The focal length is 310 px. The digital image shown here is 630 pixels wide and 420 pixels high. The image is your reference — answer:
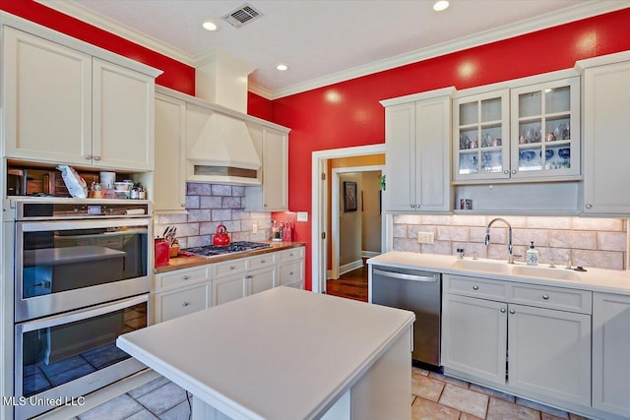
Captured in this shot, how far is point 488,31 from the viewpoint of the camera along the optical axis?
112 inches

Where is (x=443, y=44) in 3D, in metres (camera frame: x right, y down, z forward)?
(1.27, -1.64, 3.08)

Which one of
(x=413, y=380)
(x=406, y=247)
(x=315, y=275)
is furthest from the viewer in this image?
(x=315, y=275)

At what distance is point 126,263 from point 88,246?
0.98 ft

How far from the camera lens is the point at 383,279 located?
2846 mm

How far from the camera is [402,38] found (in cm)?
299

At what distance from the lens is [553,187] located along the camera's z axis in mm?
2602

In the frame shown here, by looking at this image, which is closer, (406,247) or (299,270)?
(406,247)

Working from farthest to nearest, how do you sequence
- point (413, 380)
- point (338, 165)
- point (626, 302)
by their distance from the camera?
point (338, 165), point (413, 380), point (626, 302)

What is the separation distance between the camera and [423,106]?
2.91m

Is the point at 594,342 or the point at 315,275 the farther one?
the point at 315,275

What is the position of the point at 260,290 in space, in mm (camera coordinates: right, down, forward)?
(-612, 905, 3479)

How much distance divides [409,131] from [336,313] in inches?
82.1

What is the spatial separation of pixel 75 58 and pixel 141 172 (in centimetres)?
89

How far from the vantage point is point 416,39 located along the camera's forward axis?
3010 mm

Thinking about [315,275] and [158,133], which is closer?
[158,133]

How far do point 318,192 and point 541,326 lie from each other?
8.63ft

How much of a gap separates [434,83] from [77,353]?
3.81 meters

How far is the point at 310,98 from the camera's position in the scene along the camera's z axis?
4070mm

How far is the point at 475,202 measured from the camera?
293cm

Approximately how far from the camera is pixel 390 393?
4.61 ft

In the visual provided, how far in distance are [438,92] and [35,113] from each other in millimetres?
3031

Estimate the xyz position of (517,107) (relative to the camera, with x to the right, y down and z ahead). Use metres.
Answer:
(1.68, -0.85, 2.58)
